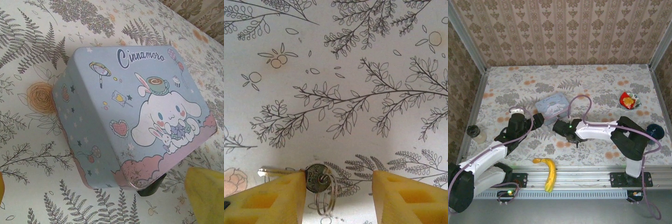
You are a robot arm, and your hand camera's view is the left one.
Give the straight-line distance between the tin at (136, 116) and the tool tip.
Approximately 85 mm.
